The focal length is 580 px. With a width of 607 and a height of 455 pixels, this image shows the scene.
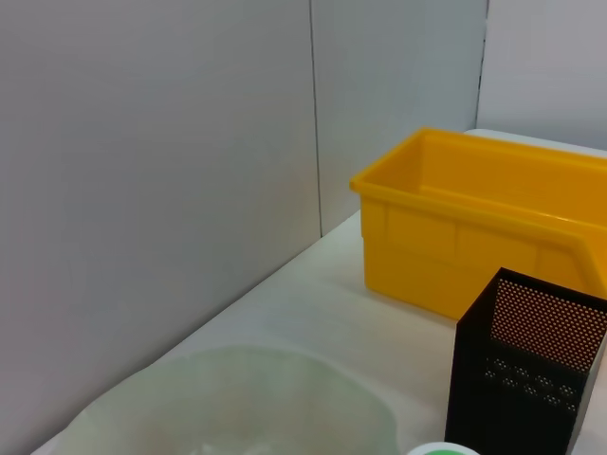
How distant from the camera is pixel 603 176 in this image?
0.491 metres

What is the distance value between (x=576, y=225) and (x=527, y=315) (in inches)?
7.04

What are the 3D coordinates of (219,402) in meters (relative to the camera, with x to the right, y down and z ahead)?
(-0.054, 0.120, 0.405)

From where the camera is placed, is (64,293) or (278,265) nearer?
(64,293)

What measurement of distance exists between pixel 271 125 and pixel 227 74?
0.073 metres

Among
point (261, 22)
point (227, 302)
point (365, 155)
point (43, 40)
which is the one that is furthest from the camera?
point (365, 155)

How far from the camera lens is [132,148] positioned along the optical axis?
409 mm

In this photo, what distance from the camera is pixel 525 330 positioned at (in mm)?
389

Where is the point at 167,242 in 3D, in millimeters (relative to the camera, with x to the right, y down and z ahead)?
(-103, 9, 460)

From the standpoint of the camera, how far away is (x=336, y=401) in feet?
1.254

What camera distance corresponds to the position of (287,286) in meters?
0.562

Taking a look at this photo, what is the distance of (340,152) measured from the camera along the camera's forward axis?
0.618 m

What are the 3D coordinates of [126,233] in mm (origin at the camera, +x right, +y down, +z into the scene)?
(-125, 2, 426)

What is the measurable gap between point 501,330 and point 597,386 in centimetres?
10.1

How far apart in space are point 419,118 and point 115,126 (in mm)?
455

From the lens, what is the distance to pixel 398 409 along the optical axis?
423 mm

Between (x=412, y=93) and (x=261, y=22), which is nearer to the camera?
(x=261, y=22)

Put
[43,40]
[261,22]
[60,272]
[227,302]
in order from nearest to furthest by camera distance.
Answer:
[43,40]
[60,272]
[261,22]
[227,302]

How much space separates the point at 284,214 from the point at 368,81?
180mm

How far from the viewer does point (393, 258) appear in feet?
1.651

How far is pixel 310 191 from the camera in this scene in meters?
0.595

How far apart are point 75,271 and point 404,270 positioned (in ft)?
0.875

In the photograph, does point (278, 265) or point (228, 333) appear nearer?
point (228, 333)
